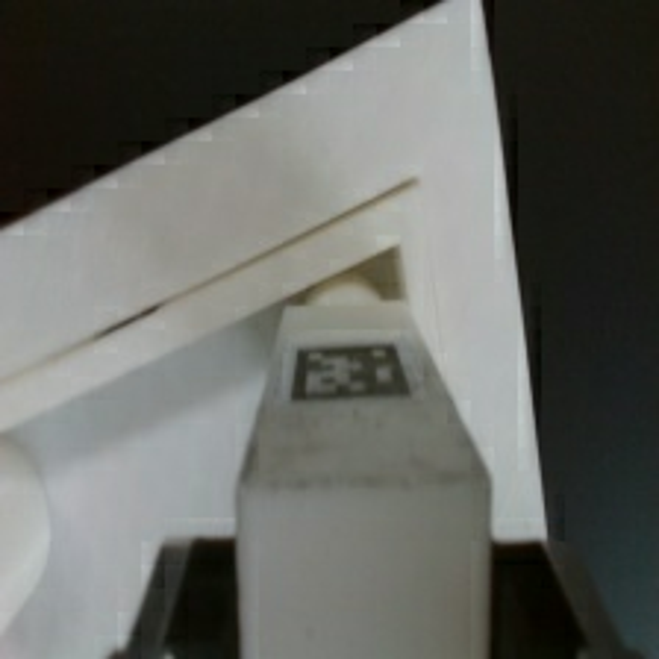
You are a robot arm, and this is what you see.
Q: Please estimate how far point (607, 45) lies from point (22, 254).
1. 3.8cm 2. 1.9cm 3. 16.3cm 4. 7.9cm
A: 3. 16.3cm
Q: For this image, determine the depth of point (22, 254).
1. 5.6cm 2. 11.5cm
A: 2. 11.5cm
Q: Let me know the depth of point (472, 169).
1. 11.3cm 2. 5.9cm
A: 1. 11.3cm
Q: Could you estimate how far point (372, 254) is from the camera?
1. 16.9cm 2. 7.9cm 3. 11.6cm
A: 3. 11.6cm
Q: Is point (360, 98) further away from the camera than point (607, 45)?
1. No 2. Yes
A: 1. No
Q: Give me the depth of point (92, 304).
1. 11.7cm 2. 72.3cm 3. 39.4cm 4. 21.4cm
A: 1. 11.7cm
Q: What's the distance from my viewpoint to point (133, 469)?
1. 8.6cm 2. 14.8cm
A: 2. 14.8cm
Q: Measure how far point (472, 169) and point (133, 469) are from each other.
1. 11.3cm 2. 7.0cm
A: 1. 11.3cm
